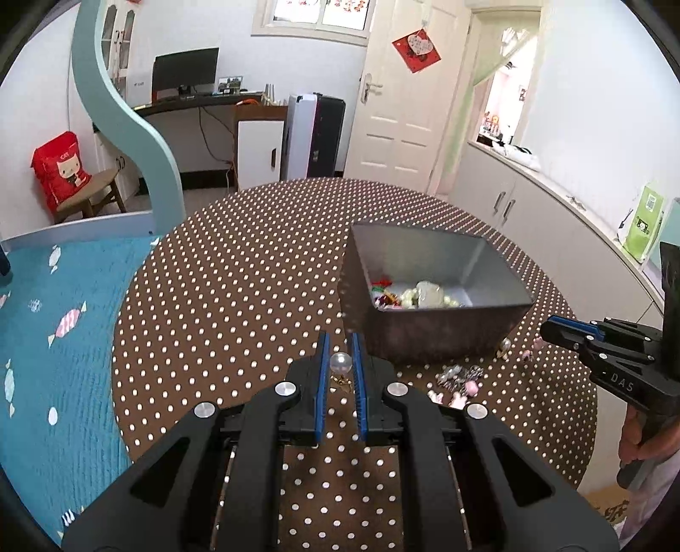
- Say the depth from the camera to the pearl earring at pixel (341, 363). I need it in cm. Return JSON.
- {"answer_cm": 12.3}
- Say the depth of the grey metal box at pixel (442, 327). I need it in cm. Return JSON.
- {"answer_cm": 16.1}
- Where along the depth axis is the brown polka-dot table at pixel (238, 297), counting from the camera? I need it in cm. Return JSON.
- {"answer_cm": 21.6}
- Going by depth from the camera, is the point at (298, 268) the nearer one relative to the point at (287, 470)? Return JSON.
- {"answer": false}
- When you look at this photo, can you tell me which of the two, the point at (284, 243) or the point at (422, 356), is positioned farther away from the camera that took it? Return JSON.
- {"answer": "point at (284, 243)"}
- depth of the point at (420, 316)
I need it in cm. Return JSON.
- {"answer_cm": 14.9}
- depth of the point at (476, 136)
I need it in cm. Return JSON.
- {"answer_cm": 210.2}
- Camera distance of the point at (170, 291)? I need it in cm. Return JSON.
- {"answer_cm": 20.4}
